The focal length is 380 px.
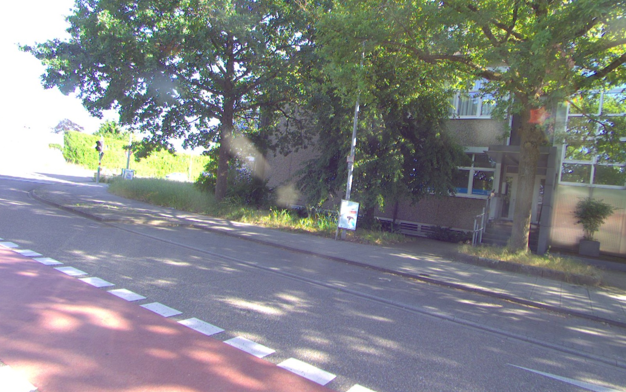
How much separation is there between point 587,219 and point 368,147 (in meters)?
8.59

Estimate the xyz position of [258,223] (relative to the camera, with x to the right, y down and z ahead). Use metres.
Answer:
(-1.94, 0.97, 13.89)

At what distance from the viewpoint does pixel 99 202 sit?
15882 millimetres

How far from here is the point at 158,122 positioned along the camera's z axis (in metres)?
18.1

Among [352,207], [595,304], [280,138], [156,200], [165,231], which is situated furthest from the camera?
[280,138]

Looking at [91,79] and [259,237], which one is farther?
[91,79]

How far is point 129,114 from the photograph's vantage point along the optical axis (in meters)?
18.2

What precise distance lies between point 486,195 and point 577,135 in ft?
17.1

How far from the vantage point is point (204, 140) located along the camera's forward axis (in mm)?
21170

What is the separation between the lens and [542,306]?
676cm

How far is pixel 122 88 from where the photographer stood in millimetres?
16908

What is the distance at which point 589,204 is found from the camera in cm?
1373

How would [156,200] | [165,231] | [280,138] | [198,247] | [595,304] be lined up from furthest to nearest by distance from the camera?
[280,138] → [156,200] → [165,231] → [198,247] → [595,304]

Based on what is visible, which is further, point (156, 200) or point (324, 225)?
point (156, 200)

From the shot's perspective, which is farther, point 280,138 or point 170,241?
point 280,138

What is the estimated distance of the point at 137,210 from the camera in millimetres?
14354

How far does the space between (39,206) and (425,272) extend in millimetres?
12894

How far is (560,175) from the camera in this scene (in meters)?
16.4

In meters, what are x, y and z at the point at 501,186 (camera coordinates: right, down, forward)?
(8.91, -0.41, 17.66)

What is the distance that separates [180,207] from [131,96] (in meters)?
5.76

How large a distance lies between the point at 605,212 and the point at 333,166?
10085mm

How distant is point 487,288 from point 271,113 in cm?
2044

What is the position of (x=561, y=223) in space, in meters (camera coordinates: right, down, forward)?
(10.83, 1.18, 16.20)
